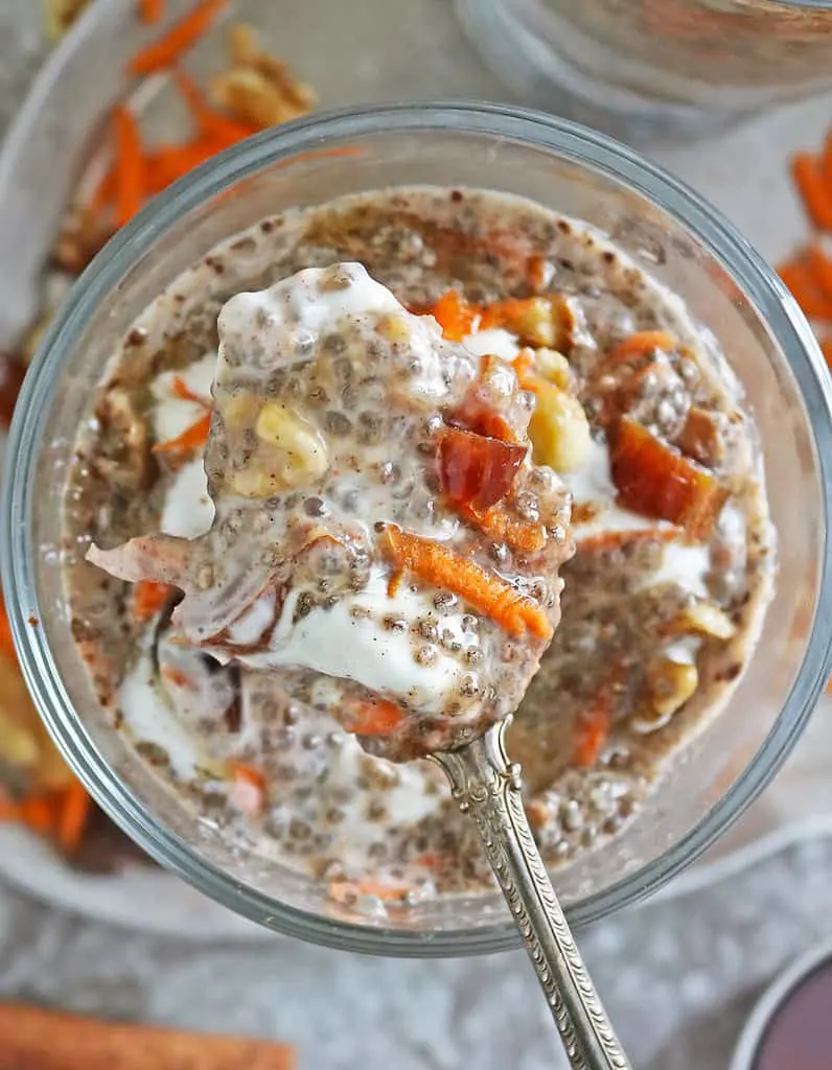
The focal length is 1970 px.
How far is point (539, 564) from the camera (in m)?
0.218
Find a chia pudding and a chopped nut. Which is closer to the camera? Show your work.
Chia pudding: at (584, 439), depth ~ 23.1 cm
Chopped nut: at (259, 84), depth ~ 28.7 cm
Comparison: 23.1 < 28.7
Closer to the camera: chia pudding
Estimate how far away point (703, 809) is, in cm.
24.8
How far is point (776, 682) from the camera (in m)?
0.250
